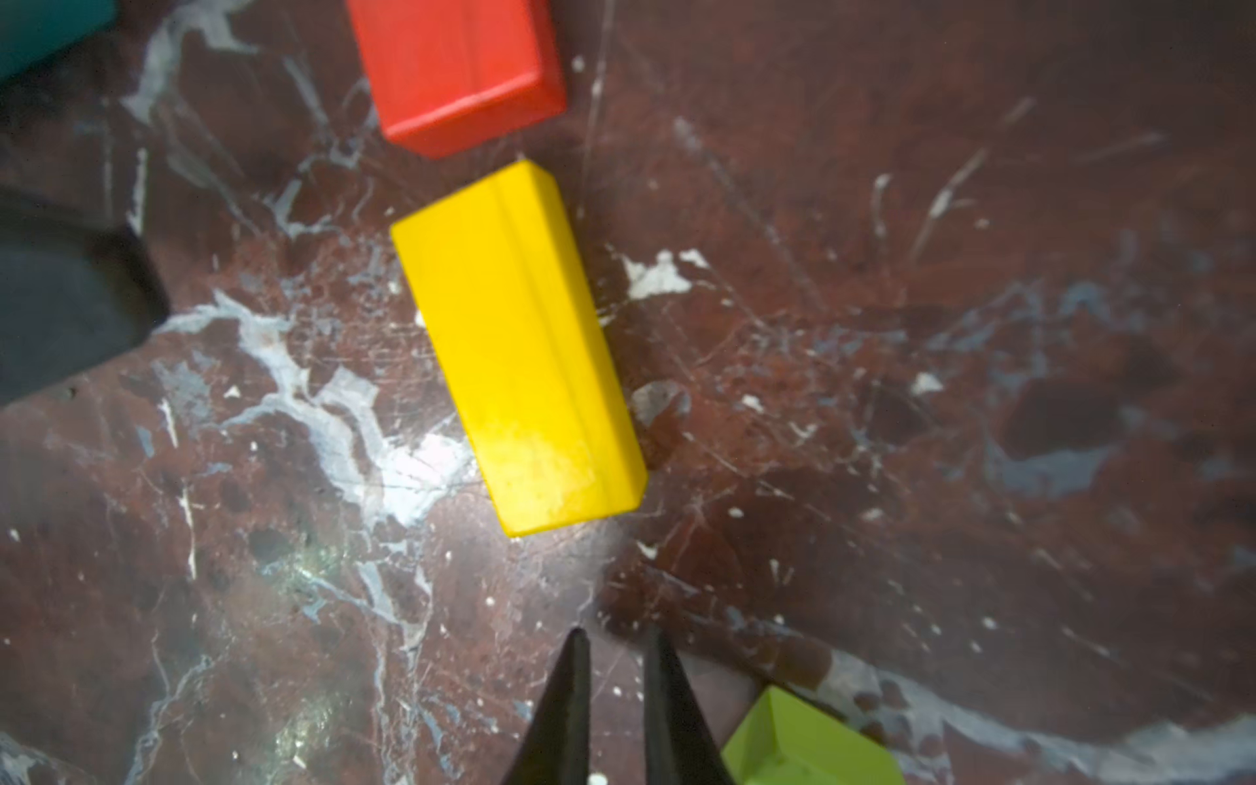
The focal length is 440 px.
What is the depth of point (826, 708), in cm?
9.7
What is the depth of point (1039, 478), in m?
0.079
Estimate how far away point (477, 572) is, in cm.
10.9
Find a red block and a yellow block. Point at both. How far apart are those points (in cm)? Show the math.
Red block: at (460, 61), depth ≈ 6.9 cm
Yellow block: at (486, 249), depth ≈ 7.5 cm
Offset across the image ≈ 2.6 cm
Depth offset = 7.5 - 6.9 = 0.6 cm
Distance = √(offset across the image² + depth offset²) = √(2.6² + 0.6²) = 2.7 cm
